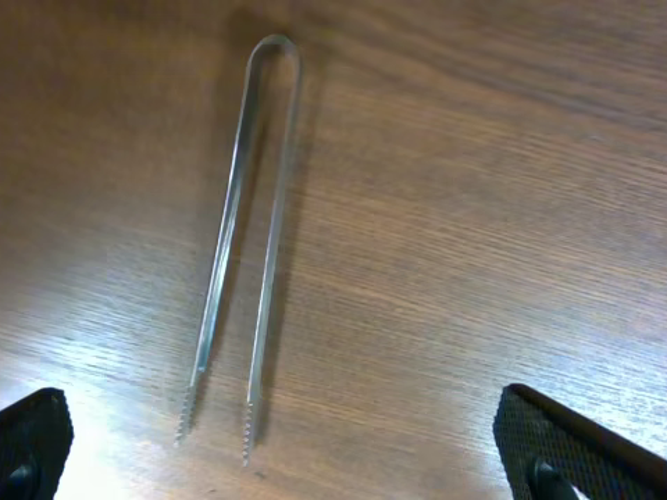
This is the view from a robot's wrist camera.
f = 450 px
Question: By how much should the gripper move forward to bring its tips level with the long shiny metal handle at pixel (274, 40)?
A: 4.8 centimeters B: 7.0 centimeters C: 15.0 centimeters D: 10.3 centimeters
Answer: C: 15.0 centimeters

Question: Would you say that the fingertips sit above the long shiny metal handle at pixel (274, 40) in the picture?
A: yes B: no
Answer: B: no

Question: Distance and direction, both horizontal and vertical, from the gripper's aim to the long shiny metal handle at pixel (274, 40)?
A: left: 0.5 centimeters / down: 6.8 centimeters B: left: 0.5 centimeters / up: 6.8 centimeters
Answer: B: left: 0.5 centimeters / up: 6.8 centimeters

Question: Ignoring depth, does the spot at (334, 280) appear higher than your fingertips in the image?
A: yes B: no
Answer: A: yes

